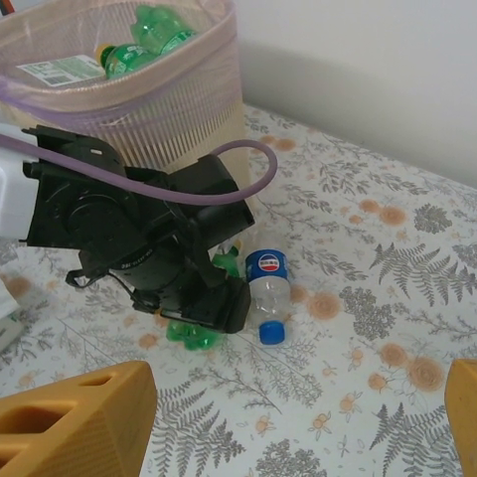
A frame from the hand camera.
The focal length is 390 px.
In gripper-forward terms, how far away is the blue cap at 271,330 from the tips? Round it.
Roughly 30 cm.
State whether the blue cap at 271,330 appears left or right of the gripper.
Left.
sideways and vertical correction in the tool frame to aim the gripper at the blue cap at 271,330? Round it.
3 cm left; 23 cm down.
